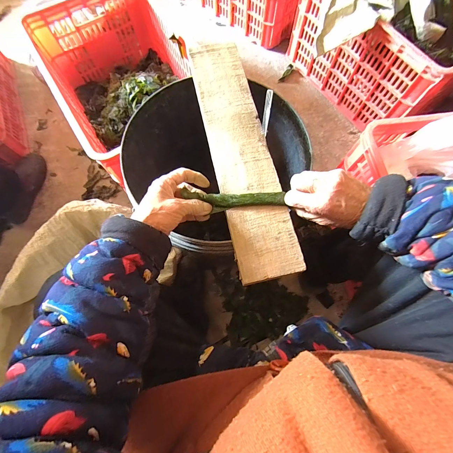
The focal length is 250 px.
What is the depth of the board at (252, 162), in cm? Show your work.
Edge pixels: (218, 43), (274, 278)
Physical size ≈ 36.6 cm
Size in pixels = √((274 - 218)² + (278 - 43)²) = 242 px
Depth = focal length · physical size / size in pixels = 250 · 36.6 / 242 = 37.8 cm
